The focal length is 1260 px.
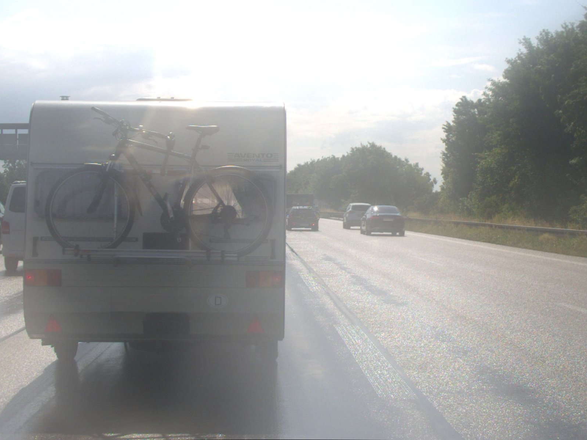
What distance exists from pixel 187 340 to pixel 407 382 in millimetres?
1980

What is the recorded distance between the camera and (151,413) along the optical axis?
9931mm

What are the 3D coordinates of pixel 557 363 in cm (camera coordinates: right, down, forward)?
(252, 136, 1206)

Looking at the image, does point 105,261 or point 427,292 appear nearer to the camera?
point 105,261

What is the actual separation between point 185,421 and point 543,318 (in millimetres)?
9183

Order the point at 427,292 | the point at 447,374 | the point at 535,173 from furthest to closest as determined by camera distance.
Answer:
the point at 535,173 → the point at 427,292 → the point at 447,374

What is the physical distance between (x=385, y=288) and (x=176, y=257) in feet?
42.6

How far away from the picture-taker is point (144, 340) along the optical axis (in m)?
10.1

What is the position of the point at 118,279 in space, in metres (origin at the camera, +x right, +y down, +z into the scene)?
(-1.39, 0.47, 9.94)

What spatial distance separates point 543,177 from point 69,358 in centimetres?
5512

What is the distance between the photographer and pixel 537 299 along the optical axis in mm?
20566

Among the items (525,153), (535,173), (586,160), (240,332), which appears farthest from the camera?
(525,153)

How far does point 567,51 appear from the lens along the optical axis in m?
60.5

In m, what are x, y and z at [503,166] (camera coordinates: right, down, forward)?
(12.11, -3.08, 72.57)

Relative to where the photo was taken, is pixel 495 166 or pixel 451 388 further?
pixel 495 166

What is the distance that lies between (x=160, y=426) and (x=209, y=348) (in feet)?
6.88

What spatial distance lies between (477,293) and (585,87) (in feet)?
98.5

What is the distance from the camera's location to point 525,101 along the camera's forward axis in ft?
202

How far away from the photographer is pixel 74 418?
9985mm

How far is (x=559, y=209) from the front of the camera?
5725 cm

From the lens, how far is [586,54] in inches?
1951

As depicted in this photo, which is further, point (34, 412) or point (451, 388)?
point (451, 388)

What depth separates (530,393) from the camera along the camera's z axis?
33.5 ft
